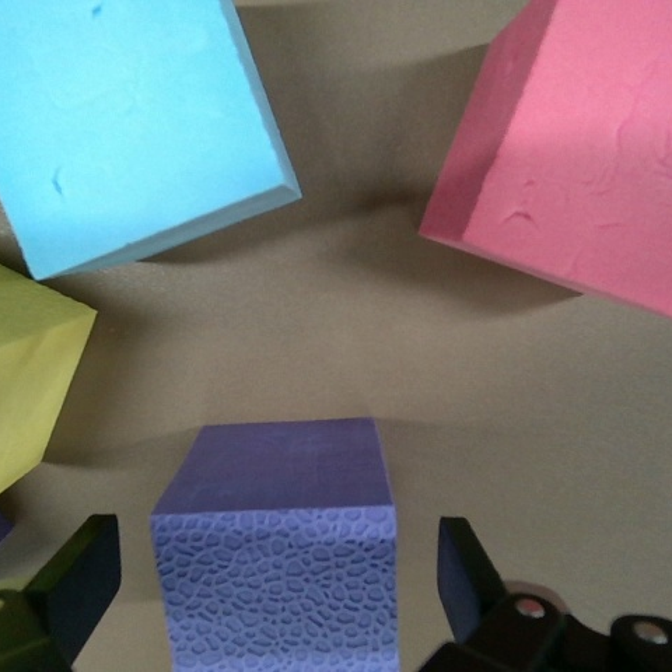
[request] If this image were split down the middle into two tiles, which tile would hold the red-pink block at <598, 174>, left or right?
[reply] Right
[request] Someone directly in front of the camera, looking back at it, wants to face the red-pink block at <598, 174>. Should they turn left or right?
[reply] Left
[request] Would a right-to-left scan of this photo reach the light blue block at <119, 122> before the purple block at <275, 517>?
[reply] No
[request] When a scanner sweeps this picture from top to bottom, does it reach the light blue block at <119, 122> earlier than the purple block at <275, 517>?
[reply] Yes
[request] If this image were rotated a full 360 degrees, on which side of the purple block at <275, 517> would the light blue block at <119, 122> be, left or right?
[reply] Left
